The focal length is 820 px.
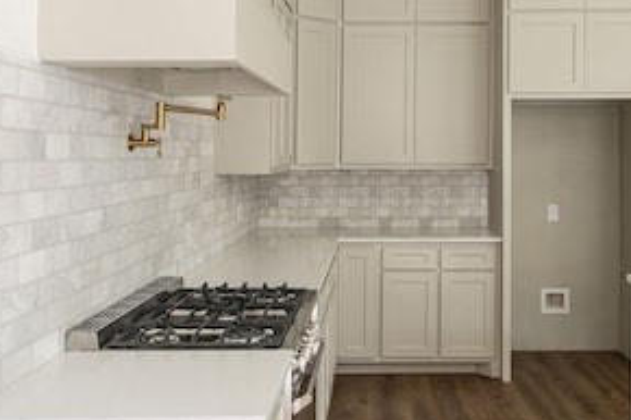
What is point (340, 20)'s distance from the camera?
499 centimetres

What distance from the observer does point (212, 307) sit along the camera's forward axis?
100.0 inches

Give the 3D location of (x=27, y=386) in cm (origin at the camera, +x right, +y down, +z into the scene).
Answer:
(-60, 36, 184)

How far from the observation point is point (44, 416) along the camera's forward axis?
5.34ft

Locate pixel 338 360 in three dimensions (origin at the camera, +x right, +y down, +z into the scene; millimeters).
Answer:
(149, 884, 4996)

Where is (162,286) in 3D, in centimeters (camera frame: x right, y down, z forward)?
(-50, 24, 281)

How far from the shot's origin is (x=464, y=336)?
4.85 meters

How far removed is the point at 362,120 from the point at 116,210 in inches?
107

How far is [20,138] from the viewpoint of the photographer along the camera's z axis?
6.10ft

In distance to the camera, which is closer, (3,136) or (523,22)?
(3,136)

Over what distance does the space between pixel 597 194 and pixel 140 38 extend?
4.21 meters

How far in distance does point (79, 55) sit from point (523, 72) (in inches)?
126

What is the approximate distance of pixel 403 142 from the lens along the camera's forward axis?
5047 mm

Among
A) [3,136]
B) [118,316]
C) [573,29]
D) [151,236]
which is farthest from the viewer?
[573,29]

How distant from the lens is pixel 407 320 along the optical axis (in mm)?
4874

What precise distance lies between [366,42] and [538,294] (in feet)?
6.77

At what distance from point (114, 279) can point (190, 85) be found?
71cm

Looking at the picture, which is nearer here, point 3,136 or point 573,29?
point 3,136

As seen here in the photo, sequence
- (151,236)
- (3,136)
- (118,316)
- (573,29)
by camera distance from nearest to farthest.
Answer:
(3,136), (118,316), (151,236), (573,29)

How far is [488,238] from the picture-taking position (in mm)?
4773

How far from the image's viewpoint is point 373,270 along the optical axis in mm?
4863

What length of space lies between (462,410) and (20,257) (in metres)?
2.97

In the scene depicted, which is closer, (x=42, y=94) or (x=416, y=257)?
(x=42, y=94)
